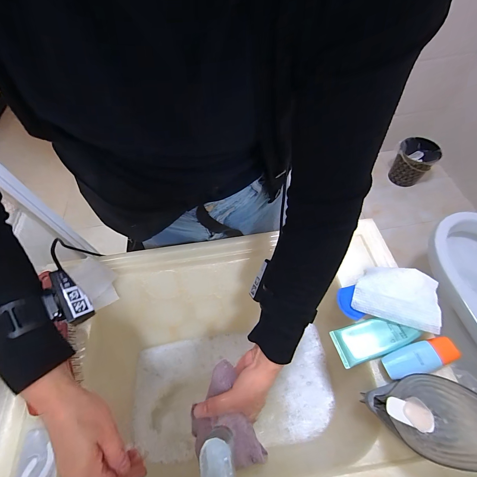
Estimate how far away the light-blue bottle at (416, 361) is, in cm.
40.0
